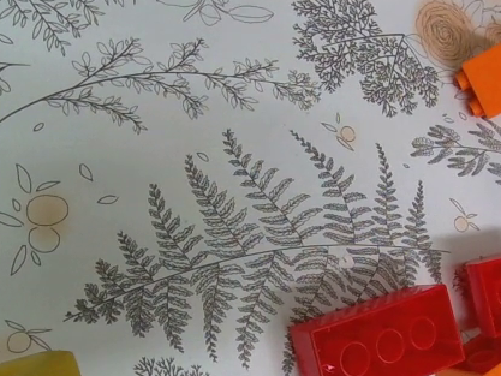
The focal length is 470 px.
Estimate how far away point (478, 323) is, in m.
0.222
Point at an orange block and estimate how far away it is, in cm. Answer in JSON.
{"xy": [500, 374], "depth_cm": 18.4}
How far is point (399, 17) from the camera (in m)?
0.241
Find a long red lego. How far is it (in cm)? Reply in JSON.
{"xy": [362, 352], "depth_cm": 17.3}
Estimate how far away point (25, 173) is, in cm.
15.9
